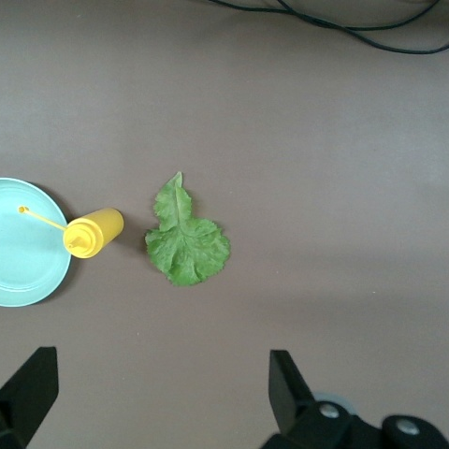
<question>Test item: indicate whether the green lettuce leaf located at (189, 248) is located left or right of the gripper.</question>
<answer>right</answer>
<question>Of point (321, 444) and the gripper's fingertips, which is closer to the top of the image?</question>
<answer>the gripper's fingertips</answer>
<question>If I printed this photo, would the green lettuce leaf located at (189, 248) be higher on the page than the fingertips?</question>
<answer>yes</answer>
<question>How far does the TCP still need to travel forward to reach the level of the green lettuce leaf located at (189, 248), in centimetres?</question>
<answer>39.1</answer>
